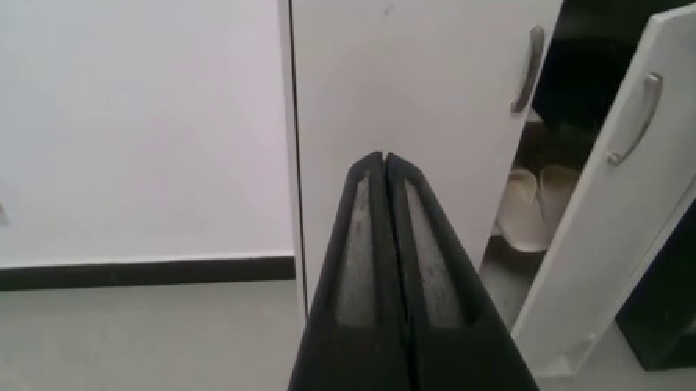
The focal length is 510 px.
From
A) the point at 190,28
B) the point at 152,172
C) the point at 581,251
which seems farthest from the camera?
the point at 152,172

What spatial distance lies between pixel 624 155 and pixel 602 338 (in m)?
0.696

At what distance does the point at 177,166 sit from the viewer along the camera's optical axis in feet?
2.924

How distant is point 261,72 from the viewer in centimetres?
78.3

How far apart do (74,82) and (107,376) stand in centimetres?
54.2

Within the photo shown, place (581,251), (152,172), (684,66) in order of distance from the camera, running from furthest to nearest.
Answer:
1. (152,172)
2. (581,251)
3. (684,66)

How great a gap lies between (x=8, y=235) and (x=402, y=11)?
898mm

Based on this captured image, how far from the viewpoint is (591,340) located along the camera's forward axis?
0.885m

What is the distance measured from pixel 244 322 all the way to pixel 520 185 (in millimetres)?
593

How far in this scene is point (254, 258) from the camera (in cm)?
106.3

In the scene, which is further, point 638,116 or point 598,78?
point 598,78

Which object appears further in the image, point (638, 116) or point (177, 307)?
point (177, 307)

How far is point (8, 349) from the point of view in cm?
98.2

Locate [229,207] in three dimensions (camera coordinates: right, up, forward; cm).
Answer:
(-22.4, -2.2, 96.7)

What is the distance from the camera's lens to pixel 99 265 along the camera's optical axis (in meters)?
1.035

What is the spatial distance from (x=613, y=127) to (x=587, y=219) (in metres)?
0.136

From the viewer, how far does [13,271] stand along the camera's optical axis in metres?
1.027

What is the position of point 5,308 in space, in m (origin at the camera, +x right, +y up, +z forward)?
(-0.696, -0.230, 1.036)

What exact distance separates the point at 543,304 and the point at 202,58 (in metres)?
0.589

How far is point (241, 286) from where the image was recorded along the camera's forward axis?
109.3 cm

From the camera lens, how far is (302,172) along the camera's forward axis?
552 millimetres

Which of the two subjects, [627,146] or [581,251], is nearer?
[627,146]

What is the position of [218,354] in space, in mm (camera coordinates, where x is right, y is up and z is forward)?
(-250, -305, 990)
